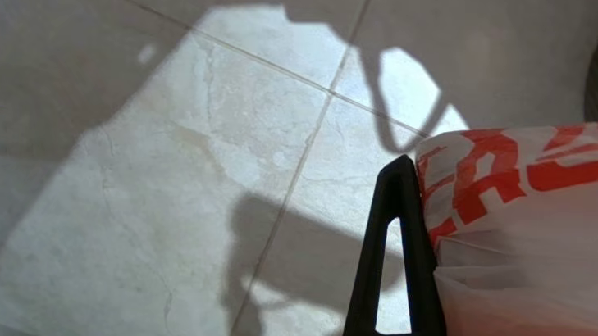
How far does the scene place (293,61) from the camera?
37.6cm

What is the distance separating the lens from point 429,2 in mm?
335

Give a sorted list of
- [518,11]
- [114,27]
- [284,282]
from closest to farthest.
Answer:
[518,11] → [114,27] → [284,282]

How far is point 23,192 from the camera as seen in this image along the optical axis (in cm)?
49.5

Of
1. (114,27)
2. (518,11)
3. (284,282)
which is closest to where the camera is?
(518,11)

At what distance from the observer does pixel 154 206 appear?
465 millimetres

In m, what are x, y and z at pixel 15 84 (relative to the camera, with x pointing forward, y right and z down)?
(0.437, -0.210, -0.062)

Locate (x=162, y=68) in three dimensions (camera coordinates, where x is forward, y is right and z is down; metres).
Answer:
(0.401, -0.095, -0.070)

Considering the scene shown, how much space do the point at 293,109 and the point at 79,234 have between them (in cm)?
24.3

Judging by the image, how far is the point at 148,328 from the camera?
0.54 meters

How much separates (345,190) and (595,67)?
19.6cm

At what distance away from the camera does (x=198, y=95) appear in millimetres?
405

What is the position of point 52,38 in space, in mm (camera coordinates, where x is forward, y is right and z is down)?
(408, -172, -91)

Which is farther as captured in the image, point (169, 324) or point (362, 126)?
point (169, 324)

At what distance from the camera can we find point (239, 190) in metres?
0.44

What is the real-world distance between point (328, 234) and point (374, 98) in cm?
12.5

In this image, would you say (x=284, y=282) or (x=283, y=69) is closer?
(x=283, y=69)

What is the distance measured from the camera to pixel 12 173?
0.49 m

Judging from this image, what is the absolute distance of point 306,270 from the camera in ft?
1.51

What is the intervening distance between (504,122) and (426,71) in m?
0.07

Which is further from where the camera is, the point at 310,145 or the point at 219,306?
the point at 219,306

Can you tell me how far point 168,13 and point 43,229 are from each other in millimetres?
250

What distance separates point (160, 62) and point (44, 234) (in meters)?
0.22
